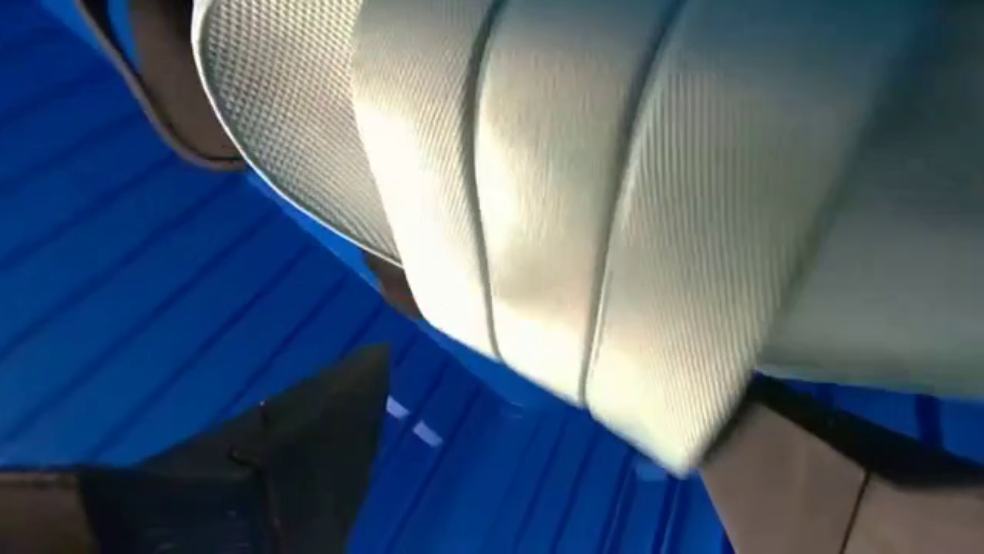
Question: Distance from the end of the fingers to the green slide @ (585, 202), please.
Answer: 4.6 cm

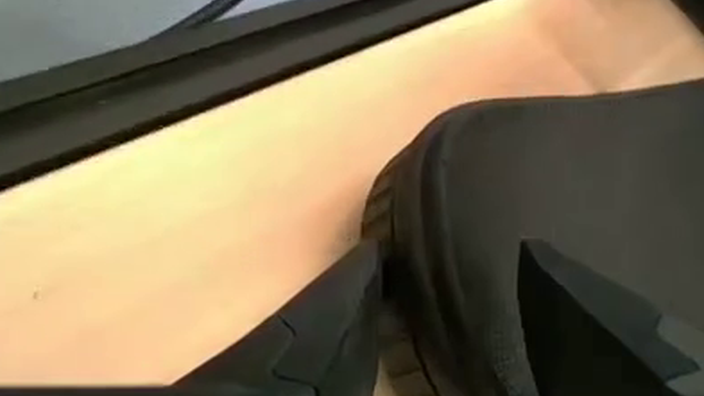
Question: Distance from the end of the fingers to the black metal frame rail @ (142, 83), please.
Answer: 8.4 cm

